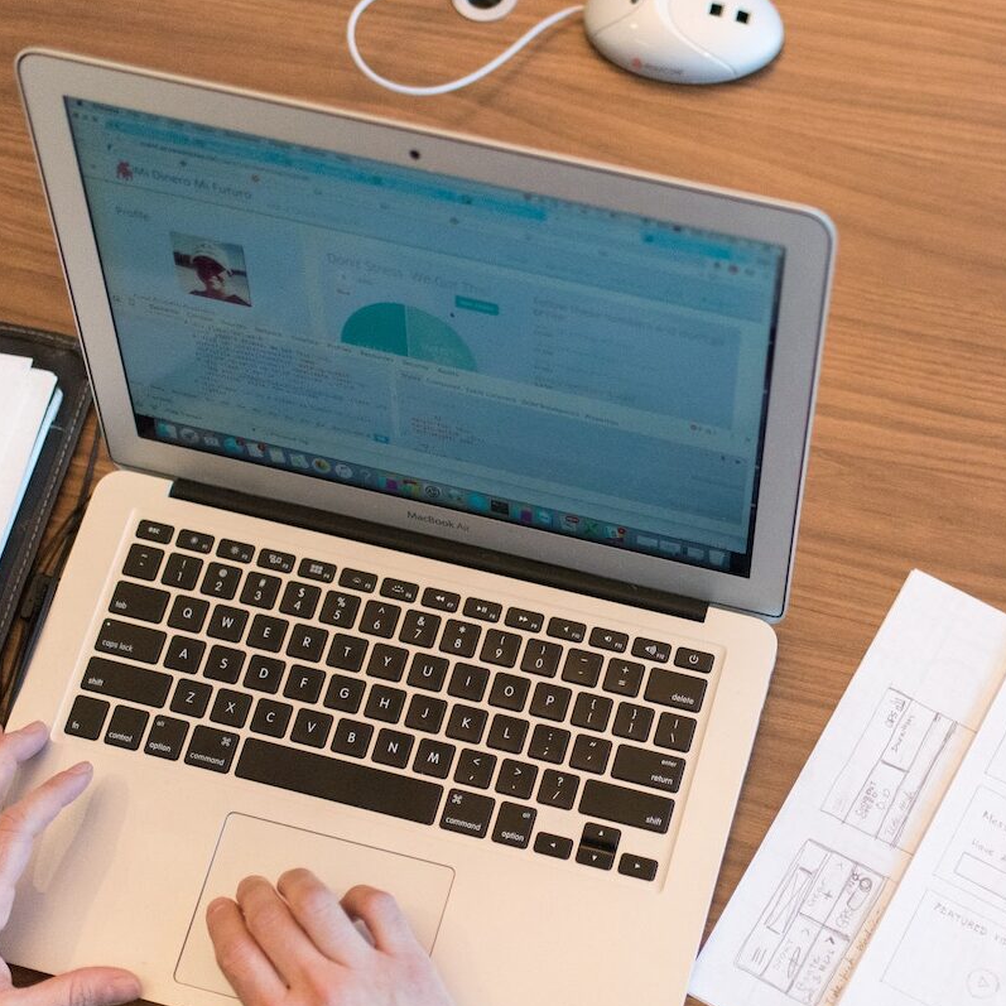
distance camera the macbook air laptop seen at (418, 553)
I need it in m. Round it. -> roughly 0.98 metres
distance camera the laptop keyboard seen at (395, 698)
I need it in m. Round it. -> roughly 0.95 metres
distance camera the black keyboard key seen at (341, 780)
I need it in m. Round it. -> roughly 0.94 metres
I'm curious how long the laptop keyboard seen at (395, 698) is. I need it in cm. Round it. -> roughly 27 centimetres
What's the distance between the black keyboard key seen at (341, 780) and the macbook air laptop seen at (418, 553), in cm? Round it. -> roughly 11 centimetres
